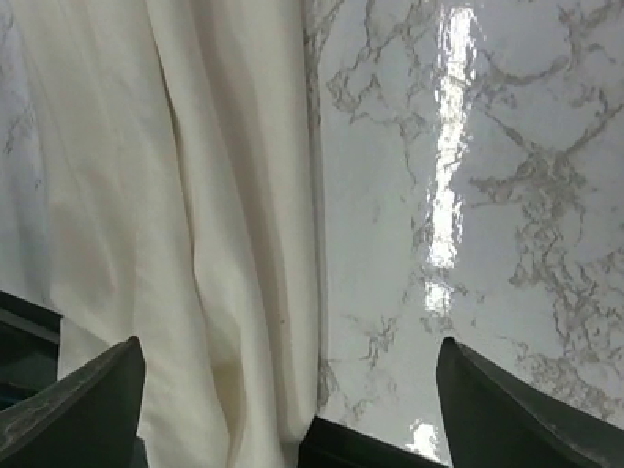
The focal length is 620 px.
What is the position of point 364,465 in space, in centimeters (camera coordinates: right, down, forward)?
(2.3, 10.0, 26.2)

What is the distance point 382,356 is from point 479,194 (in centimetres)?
7.6

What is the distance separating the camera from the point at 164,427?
263mm

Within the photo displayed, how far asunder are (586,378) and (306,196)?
0.372 feet

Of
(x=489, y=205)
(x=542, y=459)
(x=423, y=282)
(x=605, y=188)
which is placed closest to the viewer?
(x=542, y=459)

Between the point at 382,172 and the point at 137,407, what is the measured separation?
0.117 meters

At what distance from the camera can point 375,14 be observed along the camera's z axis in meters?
0.202

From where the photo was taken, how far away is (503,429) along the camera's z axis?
0.333 ft

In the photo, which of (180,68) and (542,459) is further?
(180,68)

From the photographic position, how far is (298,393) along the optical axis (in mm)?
253

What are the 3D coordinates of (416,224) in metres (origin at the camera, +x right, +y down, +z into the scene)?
(0.036, -0.003, 0.214)

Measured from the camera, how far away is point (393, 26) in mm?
199

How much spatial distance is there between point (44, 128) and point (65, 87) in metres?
0.028

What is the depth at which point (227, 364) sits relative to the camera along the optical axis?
9.97 inches

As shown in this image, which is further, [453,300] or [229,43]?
[229,43]

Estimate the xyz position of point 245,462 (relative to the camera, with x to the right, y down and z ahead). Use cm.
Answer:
(-2.9, 10.0, 26.4)

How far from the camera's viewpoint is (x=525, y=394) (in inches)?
4.17

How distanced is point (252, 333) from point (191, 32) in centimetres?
11.5

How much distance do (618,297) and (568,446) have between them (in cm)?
11.6

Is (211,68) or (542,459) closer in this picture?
(542,459)

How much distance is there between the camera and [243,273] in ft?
0.759

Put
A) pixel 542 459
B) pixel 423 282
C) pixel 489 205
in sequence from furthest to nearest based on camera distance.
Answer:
pixel 423 282 → pixel 489 205 → pixel 542 459

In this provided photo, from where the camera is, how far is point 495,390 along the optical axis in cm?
10.7
